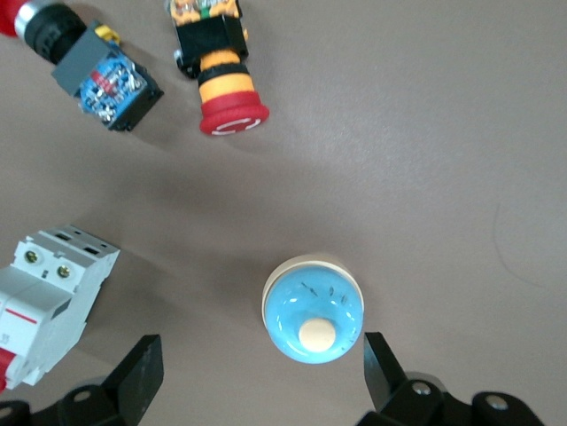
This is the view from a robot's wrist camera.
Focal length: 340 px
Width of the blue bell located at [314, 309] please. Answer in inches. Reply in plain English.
For the blue bell located at [314, 309], the width is 2.3 inches.
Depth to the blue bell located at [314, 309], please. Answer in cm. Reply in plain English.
The distance from the camera to the blue bell located at [314, 309] is 18.6 centimetres.
